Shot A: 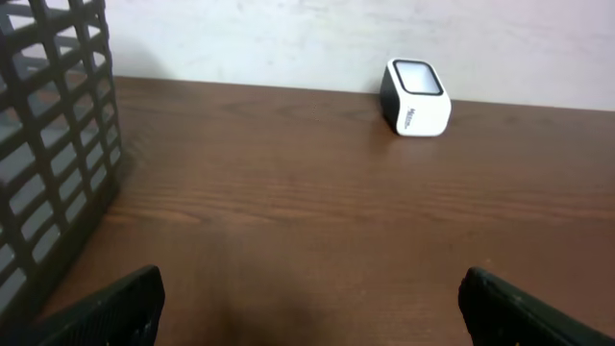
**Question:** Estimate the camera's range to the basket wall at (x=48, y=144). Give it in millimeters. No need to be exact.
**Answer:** 202 millimeters

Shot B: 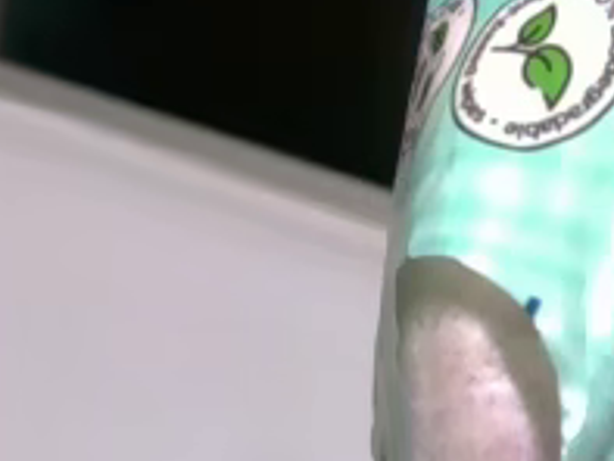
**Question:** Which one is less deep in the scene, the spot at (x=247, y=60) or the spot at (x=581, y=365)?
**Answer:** the spot at (x=581, y=365)

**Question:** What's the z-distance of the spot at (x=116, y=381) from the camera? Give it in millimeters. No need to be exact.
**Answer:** 653 millimeters

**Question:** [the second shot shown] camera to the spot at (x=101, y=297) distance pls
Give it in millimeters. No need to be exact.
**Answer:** 647 millimeters

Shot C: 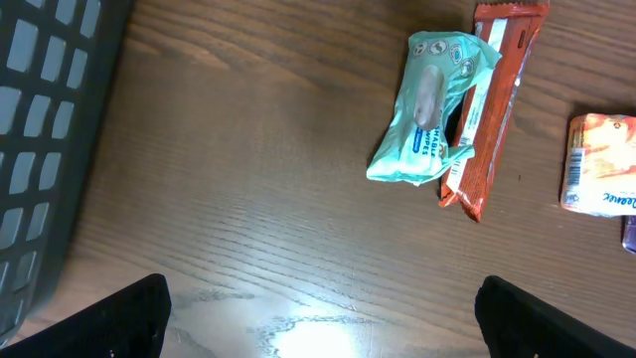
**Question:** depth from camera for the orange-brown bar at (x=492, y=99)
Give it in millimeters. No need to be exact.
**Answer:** 234 millimeters

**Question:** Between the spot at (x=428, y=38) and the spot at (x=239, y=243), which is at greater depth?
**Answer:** the spot at (x=239, y=243)

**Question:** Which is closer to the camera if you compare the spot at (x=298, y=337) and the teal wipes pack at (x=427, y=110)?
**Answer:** the teal wipes pack at (x=427, y=110)

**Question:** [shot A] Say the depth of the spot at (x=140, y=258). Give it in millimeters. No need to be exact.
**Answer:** 268 millimeters

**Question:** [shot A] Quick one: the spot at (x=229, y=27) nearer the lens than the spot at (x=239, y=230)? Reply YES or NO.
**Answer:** NO

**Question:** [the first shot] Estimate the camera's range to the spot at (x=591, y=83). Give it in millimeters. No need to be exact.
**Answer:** 650 millimeters

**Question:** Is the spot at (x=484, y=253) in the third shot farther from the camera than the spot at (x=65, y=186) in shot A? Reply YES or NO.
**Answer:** YES

